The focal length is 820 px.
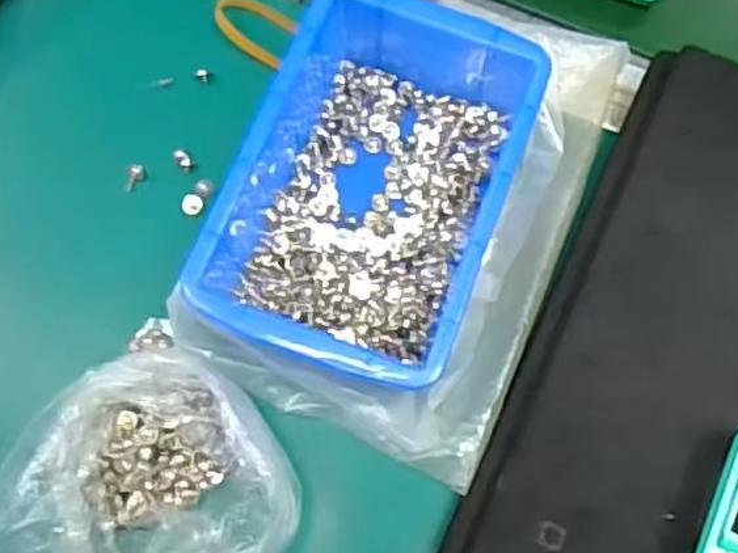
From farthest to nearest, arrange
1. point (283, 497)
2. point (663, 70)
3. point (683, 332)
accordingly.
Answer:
point (663, 70) > point (683, 332) > point (283, 497)

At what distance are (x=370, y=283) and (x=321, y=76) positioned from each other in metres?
0.095

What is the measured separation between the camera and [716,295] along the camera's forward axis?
31.6cm

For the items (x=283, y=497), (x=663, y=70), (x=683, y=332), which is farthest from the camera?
(x=663, y=70)

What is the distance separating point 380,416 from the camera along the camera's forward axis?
1.035ft

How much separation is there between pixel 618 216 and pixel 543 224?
0.032 metres

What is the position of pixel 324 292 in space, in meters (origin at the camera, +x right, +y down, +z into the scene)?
(-0.018, 0.006, 0.330)

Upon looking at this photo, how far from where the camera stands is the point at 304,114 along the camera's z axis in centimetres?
35.5

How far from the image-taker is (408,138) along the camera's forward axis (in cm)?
35.7

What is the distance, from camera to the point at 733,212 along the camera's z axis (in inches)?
12.88

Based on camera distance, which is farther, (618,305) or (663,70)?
(663,70)

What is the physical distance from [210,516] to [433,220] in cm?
14.5

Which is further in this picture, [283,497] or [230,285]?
[230,285]

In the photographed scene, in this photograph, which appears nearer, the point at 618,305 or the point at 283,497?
the point at 283,497

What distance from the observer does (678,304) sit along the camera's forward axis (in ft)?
1.031

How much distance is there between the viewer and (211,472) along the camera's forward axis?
0.321 m

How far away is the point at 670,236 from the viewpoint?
322 mm

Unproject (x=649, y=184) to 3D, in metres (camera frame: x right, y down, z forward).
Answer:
(0.115, -0.038, 0.329)

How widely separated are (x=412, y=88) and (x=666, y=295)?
14.1 centimetres

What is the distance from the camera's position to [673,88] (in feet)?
1.130

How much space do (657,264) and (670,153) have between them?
0.163 feet

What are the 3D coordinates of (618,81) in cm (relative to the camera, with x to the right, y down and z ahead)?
(11.4, -8.9, 36.9)

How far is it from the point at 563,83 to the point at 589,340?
0.124m
